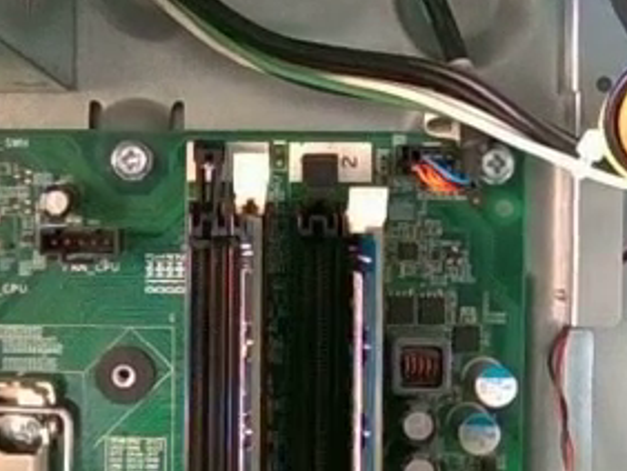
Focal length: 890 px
Please report the distance between the lens and the spot at (x=74, y=194).
[1] 0.168 metres
[2] 0.521 metres
[3] 0.296 metres
Answer: [1] 0.168 metres
Please report the distance between the lens and the spot at (x=461, y=238).
[1] 0.091 metres
[2] 0.183 metres
Answer: [2] 0.183 metres
Please report the distance between the lens and the spot at (x=299, y=429).
[1] 0.056 metres
[2] 0.032 metres
[3] 0.099 metres
[4] 0.174 metres
Answer: [4] 0.174 metres
Please report the distance between the lens and the spot at (x=81, y=465).
[1] 0.083 metres
[2] 0.176 metres
Answer: [2] 0.176 metres
Please report the distance between the lens and the spot at (x=274, y=121).
[1] 0.396 metres
[2] 0.187 metres
Answer: [2] 0.187 metres
Please report the distance between the lens and the spot at (x=363, y=194).
[1] 0.306 metres
[2] 0.589 metres
[3] 0.159 metres
Answer: [3] 0.159 metres
For the log: distance between the spot at (x=576, y=156) and the spot at (x=363, y=194)?
[1] 0.029 metres
[2] 0.042 metres
Answer: [2] 0.042 metres
